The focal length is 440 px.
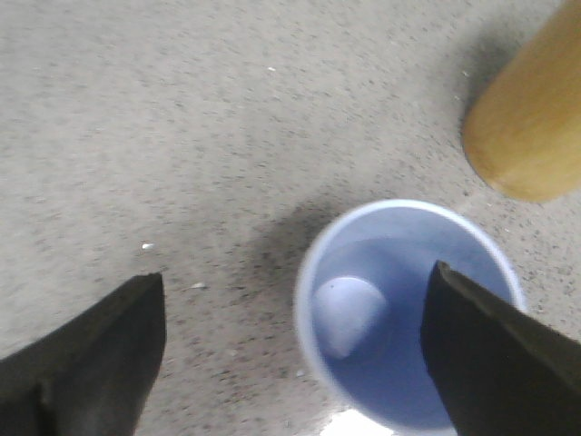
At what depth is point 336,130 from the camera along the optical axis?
0.282 metres

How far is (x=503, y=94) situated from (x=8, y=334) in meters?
0.285

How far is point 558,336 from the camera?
77mm

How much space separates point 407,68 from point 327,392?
208 millimetres

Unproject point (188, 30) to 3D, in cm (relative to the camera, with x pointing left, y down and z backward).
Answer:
(6.8, -11.0, -29.5)

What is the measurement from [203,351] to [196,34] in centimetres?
19.9

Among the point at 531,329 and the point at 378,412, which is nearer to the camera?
the point at 531,329

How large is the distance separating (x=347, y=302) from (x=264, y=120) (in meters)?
0.122

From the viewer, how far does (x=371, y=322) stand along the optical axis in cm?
24.5

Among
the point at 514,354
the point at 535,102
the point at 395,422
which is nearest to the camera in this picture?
the point at 514,354

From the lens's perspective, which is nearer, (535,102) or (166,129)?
(535,102)

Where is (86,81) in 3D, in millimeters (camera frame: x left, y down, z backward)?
(127, -72, -279)

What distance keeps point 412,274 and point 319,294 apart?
6.3 cm

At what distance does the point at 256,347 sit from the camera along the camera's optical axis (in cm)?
24.0

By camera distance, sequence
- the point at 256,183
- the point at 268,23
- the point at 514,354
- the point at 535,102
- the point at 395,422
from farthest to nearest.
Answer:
the point at 268,23
the point at 256,183
the point at 535,102
the point at 395,422
the point at 514,354

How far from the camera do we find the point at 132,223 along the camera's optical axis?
255 mm

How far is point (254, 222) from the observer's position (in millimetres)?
261

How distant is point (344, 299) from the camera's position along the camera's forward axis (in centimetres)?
25.0

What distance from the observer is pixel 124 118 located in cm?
27.3

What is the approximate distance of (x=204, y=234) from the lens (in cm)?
25.6

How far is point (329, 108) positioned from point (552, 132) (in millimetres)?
129

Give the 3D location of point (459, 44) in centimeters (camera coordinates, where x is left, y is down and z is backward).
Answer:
(-11.6, -10.6, -30.8)
